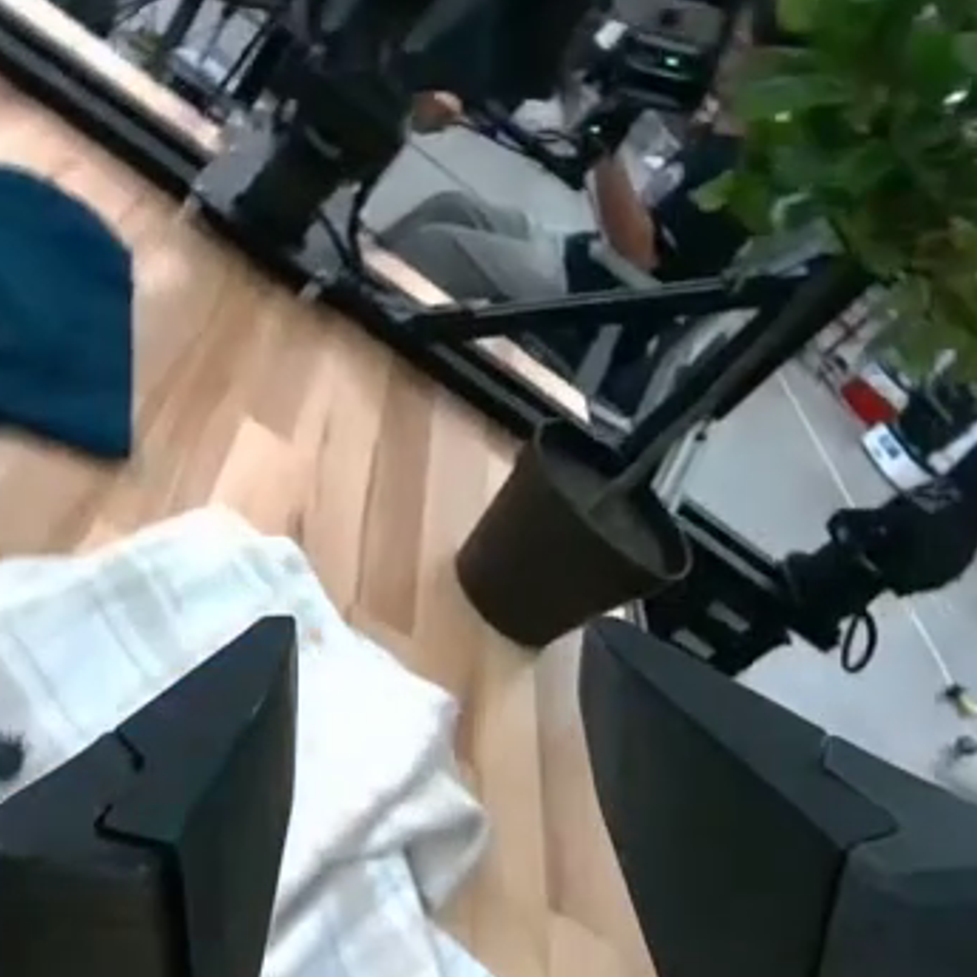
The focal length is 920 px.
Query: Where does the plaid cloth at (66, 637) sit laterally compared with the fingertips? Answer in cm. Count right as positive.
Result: -12.2
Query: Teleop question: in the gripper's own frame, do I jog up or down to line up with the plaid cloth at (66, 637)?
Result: down
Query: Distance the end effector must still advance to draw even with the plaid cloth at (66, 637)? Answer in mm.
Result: 201
